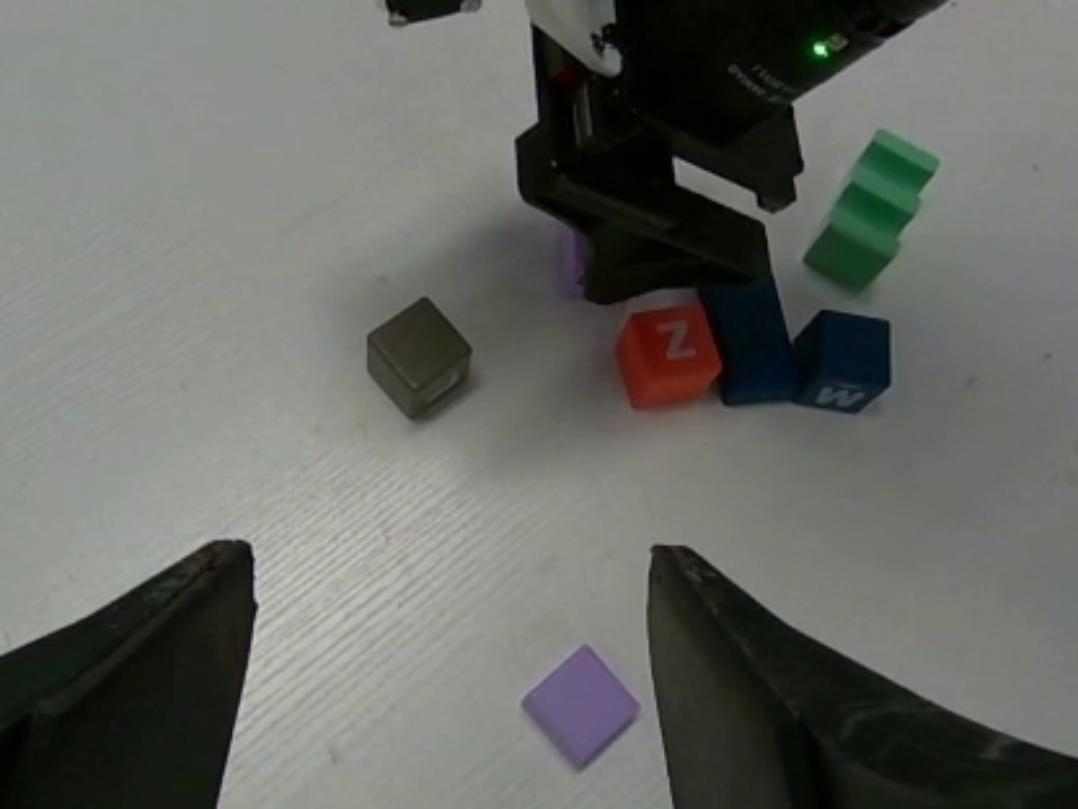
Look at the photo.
Operator: To slide the red block @ (665, 350) horizontally in the image until it touches the blue block @ (844, 352), which way does the red block @ (665, 350) move, left or right?
Robot: right
Operator: If a robot mixed up left and right and fetched what it thought was the left one of the blue block @ (844, 352) and the lilac block @ (580, 706) in this image, which would it bring, the blue block @ (844, 352) or the lilac block @ (580, 706)?
Robot: the blue block
